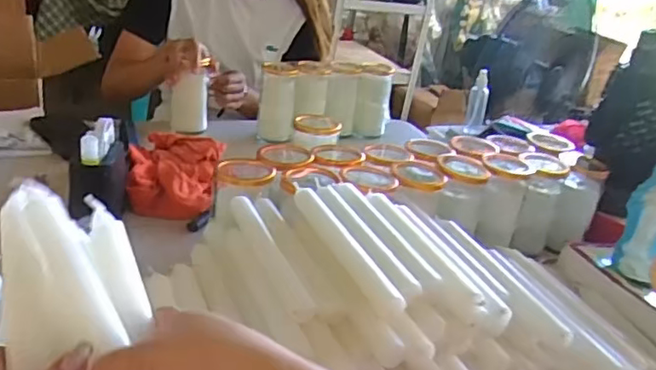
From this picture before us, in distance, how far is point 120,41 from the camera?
4.396 ft

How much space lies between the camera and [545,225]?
86.3 centimetres

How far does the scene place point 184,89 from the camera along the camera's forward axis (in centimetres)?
108.8

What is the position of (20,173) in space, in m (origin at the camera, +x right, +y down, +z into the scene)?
(-0.461, -0.017, 0.889)

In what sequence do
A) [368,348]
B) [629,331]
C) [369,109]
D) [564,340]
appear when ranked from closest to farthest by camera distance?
1. [368,348]
2. [564,340]
3. [629,331]
4. [369,109]

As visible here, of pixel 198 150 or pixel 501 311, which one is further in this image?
pixel 198 150

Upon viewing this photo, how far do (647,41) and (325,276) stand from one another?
2.109ft

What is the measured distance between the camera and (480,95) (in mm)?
1354

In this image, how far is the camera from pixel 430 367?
0.45 meters

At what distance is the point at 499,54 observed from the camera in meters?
1.82

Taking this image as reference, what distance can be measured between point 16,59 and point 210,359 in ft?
4.68

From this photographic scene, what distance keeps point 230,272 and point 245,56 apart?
92.8 centimetres

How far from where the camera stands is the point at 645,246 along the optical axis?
71.1 centimetres

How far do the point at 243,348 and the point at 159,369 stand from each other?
0.143 ft

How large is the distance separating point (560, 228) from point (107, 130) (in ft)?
2.14

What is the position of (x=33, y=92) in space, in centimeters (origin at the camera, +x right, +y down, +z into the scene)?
(-74.5, -23.4, 150.2)

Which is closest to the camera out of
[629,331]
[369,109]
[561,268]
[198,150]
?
[629,331]

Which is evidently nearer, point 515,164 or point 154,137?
point 515,164

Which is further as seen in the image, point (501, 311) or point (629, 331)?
point (629, 331)

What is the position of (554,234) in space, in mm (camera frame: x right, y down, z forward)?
(331, 72, 876)

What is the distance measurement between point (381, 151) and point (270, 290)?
35.6cm

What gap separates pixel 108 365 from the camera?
1.005 ft

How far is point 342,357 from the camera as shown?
0.45 m
